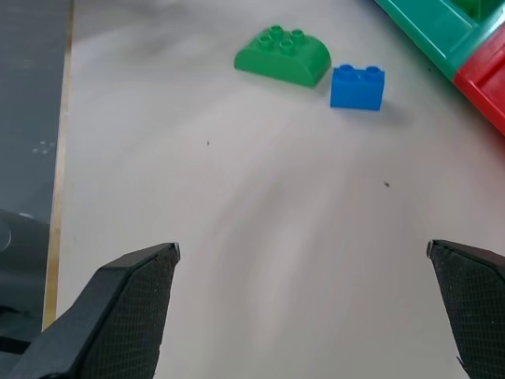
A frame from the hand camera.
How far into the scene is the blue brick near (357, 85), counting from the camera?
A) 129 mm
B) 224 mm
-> B) 224 mm
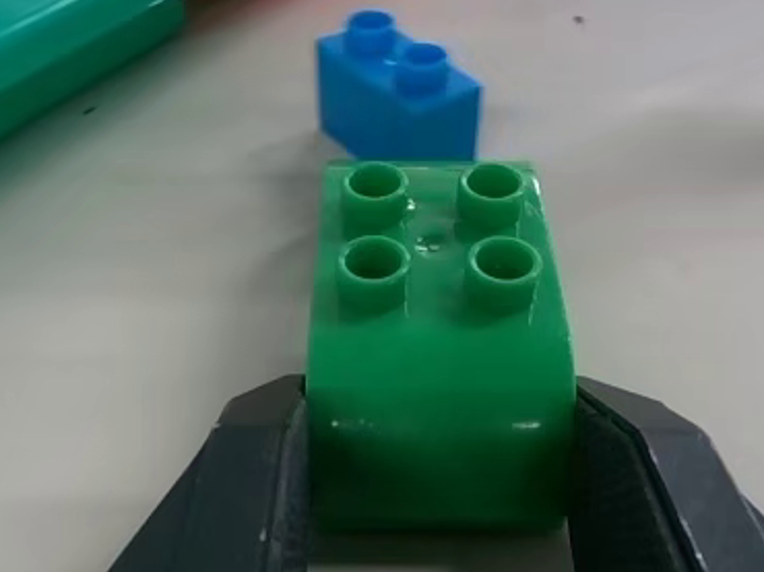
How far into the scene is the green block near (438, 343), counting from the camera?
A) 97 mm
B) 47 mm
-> A) 97 mm
